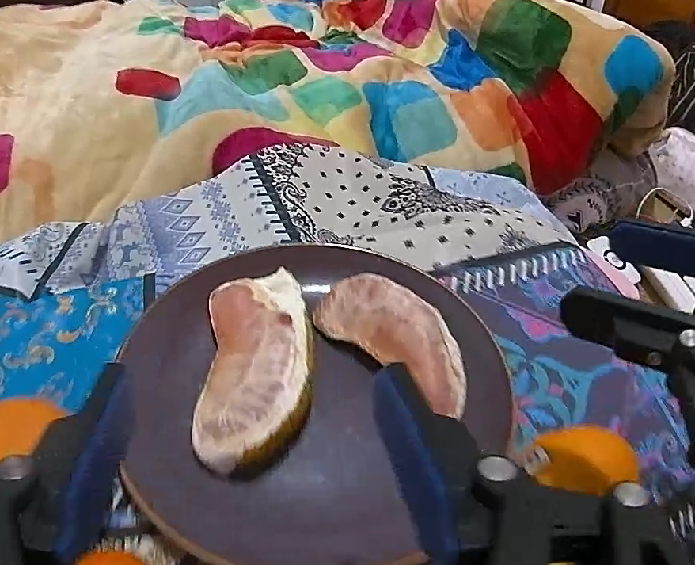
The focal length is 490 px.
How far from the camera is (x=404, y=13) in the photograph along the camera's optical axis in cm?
80.6

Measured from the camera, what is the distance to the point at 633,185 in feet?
2.271

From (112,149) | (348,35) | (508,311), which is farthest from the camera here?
(348,35)

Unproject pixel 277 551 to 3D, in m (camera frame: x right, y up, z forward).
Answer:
(-0.023, -0.106, 0.170)

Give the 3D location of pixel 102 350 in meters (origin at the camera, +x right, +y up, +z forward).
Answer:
(-0.131, -0.039, 0.239)

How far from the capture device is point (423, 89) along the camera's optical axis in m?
0.602

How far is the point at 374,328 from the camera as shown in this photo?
0.250 meters

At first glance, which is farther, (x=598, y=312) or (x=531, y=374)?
(x=531, y=374)

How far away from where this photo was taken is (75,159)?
16.40 inches

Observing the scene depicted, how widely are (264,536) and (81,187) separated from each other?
1.235ft

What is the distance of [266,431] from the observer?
0.644 feet

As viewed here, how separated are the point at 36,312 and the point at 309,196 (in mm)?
243

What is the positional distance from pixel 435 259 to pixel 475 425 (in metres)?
0.129

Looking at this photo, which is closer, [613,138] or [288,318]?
[288,318]

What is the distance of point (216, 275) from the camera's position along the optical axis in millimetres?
270

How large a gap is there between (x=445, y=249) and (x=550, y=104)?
420 mm

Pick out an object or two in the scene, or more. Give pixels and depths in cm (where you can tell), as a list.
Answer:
- dark brown plate (334, 500): 19.7 cm
- colourful quilt (256, 95)

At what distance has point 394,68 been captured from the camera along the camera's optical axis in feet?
2.056
